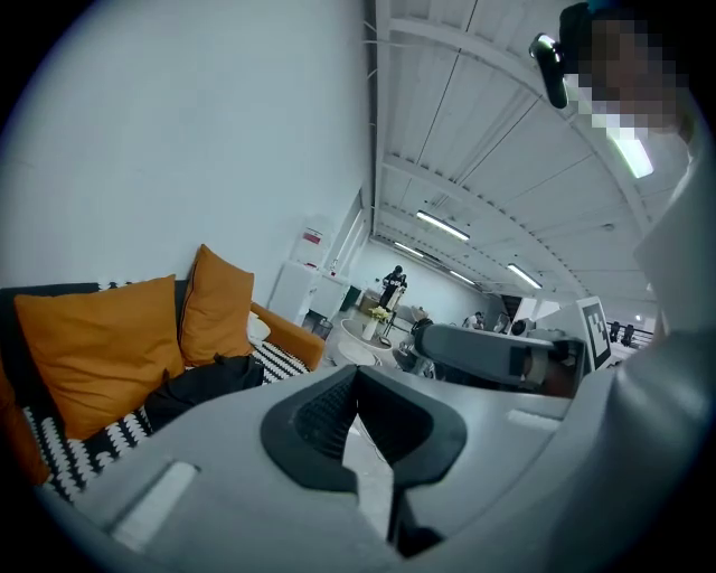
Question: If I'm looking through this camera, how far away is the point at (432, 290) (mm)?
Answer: 5237 mm.

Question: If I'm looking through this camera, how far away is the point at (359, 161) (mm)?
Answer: 2057 mm.

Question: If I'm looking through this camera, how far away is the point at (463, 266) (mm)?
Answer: 5146 mm.

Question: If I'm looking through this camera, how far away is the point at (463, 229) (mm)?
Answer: 3465 mm.

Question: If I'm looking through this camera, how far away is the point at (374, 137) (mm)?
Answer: 2052 mm.

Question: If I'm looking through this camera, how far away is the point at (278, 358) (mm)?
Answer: 851 mm.

